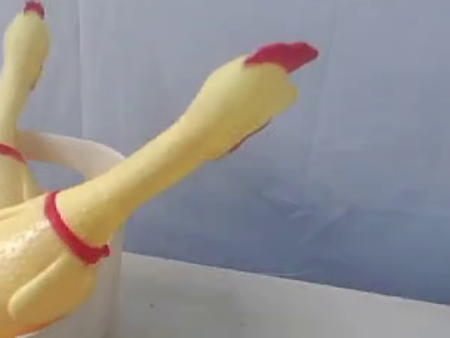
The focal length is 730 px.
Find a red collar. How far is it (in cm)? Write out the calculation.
Position in the image: (82, 249)
Edge pixels: (44, 202), (100, 259)
Apparent size = sqrt((100 - 44)^2 + (259 - 202)^2) = 80 px
Physical size: about 4.5 cm
Depth = focal length * physical size / apparent size = 730 * 4.5 / 80 = 41.1 cm
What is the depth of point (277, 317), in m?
0.657
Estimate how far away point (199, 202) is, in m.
0.835
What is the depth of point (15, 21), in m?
0.622
